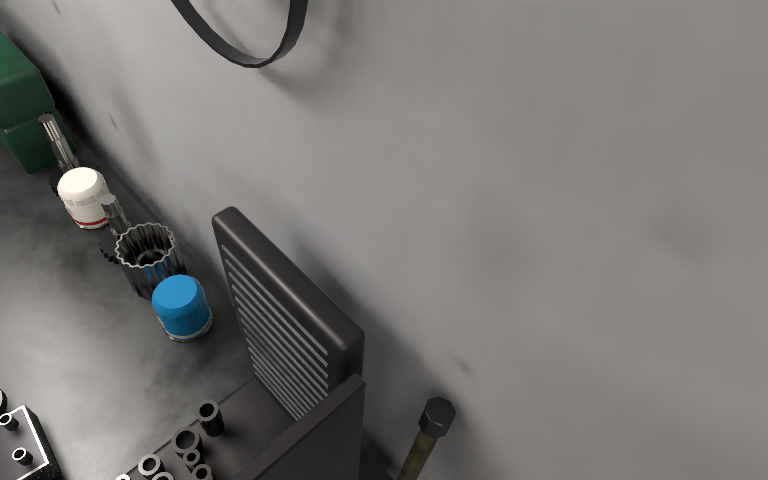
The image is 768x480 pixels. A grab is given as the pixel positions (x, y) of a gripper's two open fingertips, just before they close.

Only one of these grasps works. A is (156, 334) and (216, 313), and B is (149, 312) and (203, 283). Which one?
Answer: B

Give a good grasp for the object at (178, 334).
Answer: [[152, 316], [210, 293]]

